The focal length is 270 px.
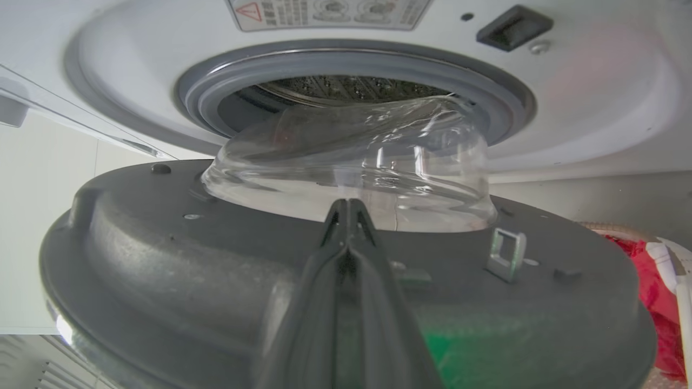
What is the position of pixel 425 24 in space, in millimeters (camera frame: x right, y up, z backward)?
(37, 77, -121)

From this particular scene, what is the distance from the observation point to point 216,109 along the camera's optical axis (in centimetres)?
23.2

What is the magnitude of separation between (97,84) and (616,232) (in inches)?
22.12

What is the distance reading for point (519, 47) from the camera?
13.0 cm

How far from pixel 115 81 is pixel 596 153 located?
1.408 ft

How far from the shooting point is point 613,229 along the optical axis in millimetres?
330

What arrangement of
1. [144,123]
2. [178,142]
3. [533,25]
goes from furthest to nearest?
[178,142] > [144,123] > [533,25]

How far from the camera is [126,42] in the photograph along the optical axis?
140mm

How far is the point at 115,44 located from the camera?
0.14 m

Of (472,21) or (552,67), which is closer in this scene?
(472,21)

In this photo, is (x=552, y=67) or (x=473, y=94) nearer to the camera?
(x=552, y=67)

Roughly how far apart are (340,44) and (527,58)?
3.91 inches

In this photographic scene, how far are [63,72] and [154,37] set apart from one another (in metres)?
0.07

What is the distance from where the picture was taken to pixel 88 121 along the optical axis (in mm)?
252

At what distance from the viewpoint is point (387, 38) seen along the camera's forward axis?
13.5 cm

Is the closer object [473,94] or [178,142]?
[473,94]

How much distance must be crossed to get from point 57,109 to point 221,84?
17.2 centimetres

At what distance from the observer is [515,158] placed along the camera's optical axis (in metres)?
0.34

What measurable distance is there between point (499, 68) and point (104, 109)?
1.022 ft

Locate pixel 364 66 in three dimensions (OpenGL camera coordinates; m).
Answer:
(0.012, 0.074, -0.157)

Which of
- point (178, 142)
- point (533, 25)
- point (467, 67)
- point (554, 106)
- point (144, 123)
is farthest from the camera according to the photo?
point (178, 142)

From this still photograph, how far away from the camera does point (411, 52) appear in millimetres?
146

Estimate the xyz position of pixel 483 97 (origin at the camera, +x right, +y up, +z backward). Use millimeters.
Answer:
(94, 63, -177)
